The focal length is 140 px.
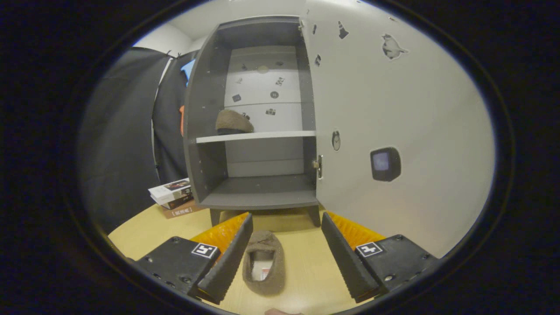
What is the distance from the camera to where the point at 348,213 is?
0.206 meters

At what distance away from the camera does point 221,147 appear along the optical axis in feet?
1.784

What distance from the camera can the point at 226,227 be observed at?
0.109m

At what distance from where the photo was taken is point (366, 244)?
0.065 metres

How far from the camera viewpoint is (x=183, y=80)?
0.685 m

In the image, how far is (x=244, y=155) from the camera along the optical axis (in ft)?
1.984

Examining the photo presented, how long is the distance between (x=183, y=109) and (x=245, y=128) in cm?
69.5

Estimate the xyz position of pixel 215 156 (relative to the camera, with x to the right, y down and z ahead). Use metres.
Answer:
(-0.258, -0.012, 0.483)

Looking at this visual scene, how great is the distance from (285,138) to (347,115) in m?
0.421

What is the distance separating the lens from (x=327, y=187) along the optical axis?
11.66 inches

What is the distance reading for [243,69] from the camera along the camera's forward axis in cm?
54.0

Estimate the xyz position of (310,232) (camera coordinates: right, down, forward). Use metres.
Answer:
(0.085, 0.269, 0.384)

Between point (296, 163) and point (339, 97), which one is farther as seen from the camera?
point (296, 163)

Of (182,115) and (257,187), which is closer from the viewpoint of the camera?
(257,187)

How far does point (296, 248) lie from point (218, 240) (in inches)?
12.50

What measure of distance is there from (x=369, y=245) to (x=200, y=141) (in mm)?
427

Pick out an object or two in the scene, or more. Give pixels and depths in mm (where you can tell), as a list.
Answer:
- pale wooden table (145, 236)
- fuzzy brown slipper (264, 267)
- grey shoe cabinet (253, 117): 581 mm

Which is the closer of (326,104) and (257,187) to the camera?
(326,104)
